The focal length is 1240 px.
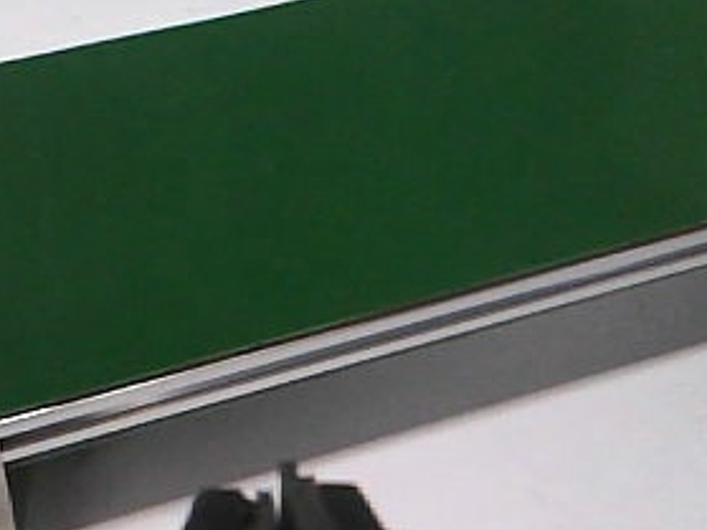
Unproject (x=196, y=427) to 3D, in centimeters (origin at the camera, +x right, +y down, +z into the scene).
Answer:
(-5.5, 5.6, 42.7)

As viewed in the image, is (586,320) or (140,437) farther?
(586,320)

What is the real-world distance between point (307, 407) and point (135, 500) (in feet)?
0.226

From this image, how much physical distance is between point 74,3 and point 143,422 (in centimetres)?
27.0

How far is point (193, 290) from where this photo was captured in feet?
1.240

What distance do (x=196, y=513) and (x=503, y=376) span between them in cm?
34.2

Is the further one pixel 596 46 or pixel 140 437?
pixel 596 46

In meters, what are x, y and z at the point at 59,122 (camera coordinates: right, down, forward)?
(-0.101, -0.049, 0.421)

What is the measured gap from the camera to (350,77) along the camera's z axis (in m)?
0.445

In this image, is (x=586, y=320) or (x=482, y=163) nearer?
(x=482, y=163)

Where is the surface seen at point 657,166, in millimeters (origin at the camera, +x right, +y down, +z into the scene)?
(101, -33, 423)

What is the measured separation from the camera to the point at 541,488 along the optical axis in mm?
420

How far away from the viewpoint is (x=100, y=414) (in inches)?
14.19

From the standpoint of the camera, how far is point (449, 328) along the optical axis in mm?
393

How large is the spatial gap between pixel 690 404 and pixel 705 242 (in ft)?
0.217

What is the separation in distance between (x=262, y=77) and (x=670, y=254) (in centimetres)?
15.2

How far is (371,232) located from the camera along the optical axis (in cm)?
39.7

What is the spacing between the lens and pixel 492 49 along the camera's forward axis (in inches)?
18.09

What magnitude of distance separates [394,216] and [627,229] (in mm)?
74

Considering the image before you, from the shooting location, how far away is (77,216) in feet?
1.295

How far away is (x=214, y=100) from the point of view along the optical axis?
0.434m
